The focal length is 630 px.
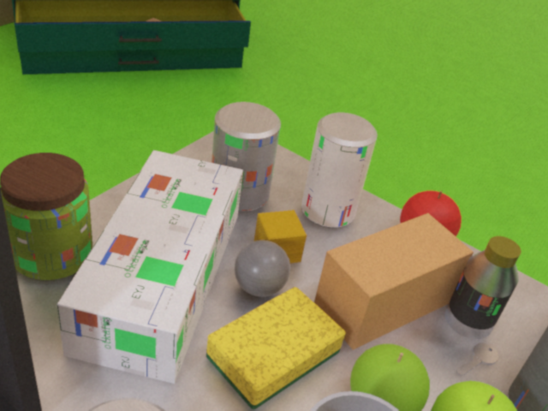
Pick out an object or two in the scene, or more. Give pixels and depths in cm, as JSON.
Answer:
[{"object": "bottle", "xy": [484, 288], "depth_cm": 59.4}, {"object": "box", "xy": [390, 278], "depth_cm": 57.8}, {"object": "block", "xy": [282, 232], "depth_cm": 65.9}]

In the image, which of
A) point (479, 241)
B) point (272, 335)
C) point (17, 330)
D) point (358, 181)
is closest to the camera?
point (17, 330)

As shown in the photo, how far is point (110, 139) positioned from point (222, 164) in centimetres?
131.9

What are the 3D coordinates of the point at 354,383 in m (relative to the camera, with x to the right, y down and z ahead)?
(0.068, 0.150, 0.532)

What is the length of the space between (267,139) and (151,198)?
14.3 cm

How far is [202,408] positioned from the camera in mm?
534

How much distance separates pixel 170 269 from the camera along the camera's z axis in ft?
1.834

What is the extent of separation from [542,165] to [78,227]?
74.65 inches

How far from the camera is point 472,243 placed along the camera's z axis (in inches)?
69.73

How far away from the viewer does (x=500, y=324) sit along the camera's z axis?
65.6 cm

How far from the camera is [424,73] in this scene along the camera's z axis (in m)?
2.574

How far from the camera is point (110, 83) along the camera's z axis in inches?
86.51

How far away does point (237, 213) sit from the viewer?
28.63 inches

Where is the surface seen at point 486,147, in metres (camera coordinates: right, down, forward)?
(0.735, -0.200, 2.183)

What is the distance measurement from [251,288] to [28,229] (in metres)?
0.216

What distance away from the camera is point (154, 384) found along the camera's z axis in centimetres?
54.7

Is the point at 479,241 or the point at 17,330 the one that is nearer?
the point at 17,330
